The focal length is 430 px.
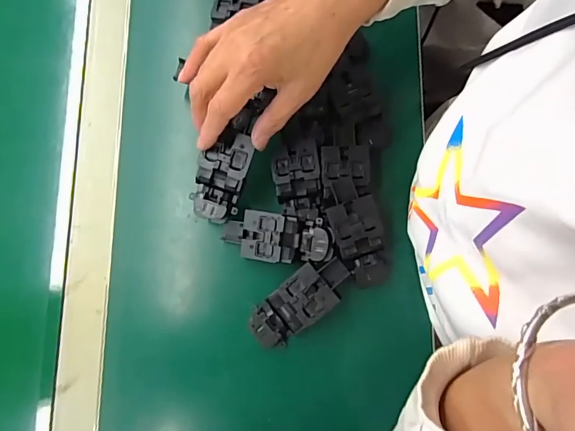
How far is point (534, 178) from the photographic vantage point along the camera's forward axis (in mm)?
226

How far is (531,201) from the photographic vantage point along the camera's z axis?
0.731ft

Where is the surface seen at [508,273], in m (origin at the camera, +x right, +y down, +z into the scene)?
(0.134, 0.035, 0.260)

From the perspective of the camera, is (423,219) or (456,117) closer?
(456,117)

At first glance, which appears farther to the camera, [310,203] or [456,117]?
[310,203]

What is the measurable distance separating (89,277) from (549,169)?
1.237 feet

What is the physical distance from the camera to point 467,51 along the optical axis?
838mm

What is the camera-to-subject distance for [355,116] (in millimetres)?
406

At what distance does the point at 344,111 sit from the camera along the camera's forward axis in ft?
1.329

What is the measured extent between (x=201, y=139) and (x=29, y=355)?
0.593 meters

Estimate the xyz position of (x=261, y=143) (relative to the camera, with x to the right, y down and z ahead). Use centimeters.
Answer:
(-2.2, -6.0, 35.4)

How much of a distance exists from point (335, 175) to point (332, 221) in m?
0.044

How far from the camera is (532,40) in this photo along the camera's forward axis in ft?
0.869

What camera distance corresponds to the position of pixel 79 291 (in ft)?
1.314

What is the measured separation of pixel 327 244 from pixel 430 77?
616 mm

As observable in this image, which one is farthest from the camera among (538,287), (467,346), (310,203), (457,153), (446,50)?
(446,50)

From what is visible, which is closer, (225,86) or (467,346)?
(467,346)

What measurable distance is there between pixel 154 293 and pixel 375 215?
47.3cm

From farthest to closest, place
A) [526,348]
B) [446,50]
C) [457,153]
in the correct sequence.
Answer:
[446,50] → [457,153] → [526,348]

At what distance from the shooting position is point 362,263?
0.390m

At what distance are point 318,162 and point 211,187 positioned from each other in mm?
99

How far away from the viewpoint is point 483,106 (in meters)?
0.275

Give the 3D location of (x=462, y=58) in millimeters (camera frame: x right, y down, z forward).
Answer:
(342, -308, 841)
